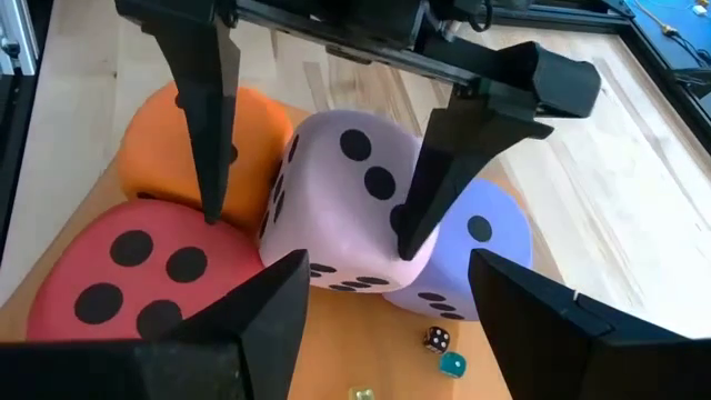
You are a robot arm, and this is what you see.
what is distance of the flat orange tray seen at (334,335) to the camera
9.6 in
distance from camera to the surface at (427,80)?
15.3 in
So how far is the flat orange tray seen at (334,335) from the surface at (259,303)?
7.5 in
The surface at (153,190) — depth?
7.9 in
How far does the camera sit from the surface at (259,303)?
2.7 in
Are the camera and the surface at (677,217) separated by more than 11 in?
yes
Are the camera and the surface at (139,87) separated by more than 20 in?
no
